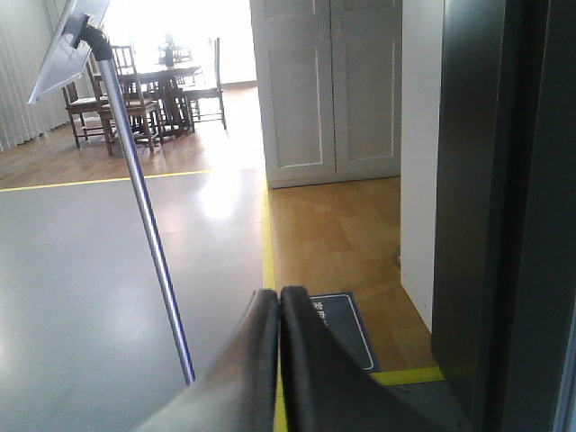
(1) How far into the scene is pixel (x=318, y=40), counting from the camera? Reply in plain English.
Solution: The image puts pixel (x=318, y=40) at a depth of 2.61m.
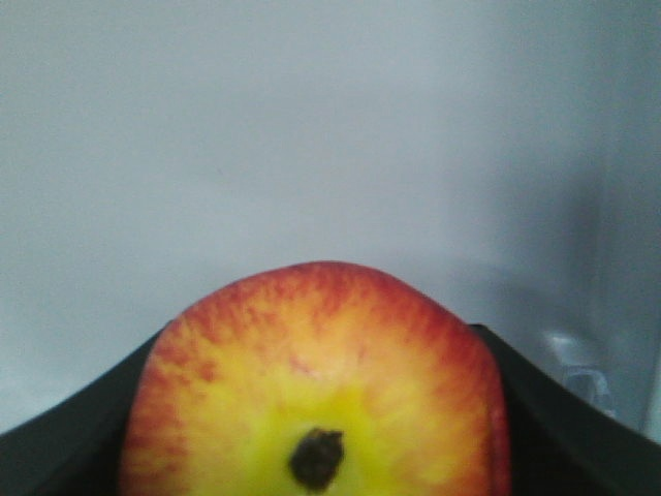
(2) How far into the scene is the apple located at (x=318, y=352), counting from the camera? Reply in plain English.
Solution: The image puts the apple located at (x=318, y=352) at a depth of 0.08m.
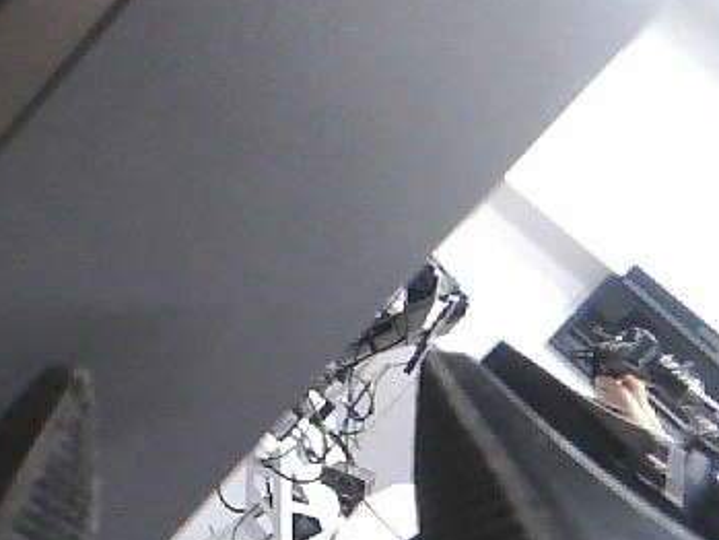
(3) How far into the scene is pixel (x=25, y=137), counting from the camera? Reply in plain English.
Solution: The image puts pixel (x=25, y=137) at a depth of 0.15m.
